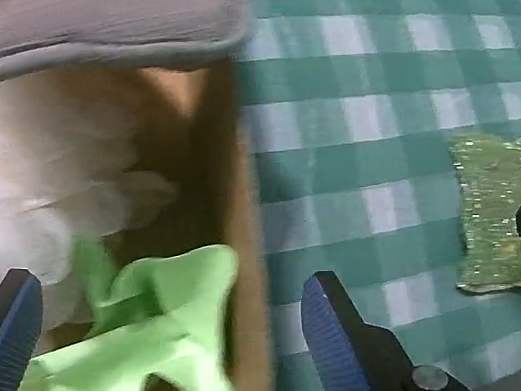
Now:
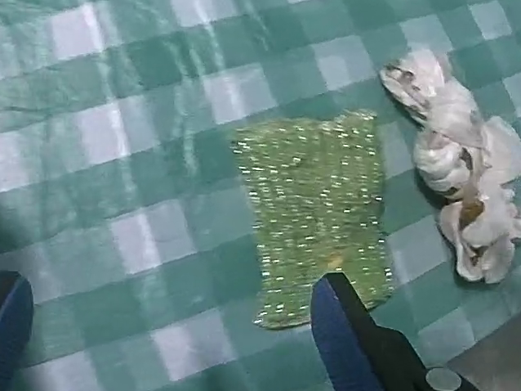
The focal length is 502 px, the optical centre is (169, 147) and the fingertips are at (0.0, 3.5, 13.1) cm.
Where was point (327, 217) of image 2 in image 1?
[509, 210]
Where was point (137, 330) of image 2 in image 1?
[374, 280]
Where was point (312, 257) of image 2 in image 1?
[497, 239]
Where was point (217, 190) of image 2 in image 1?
[438, 178]
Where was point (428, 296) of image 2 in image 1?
out of view
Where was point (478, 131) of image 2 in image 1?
out of view
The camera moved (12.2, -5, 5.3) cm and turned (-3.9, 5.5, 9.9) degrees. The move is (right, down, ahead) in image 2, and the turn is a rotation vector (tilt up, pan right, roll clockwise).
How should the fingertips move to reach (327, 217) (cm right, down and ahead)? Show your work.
In image 1: (509, 210)
Lens distortion: too large to triangulate
Estimated depth: about 25.0 cm
Right of the camera: about 8.2 cm
Down from the camera: about 3.6 cm
From the fingertips = (right, down, depth) - fingertips = (8.2, 3.6, 25.0) - (0.0, 3.5, 13.1) = (8.2, 0.1, 11.9) cm
Between the fingers? no
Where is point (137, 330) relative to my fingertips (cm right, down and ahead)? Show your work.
In image 1: (374, 280)
Lens distortion: too large to triangulate
Estimated depth: about 23.9 cm
Right of the camera: about -1.6 cm
Down from the camera: about 9.1 cm
From the fingertips = (right, down, depth) - fingertips = (-1.6, 9.1, 23.9) - (0.0, 3.5, 13.1) = (-1.6, 5.6, 10.8) cm
Between the fingers? no
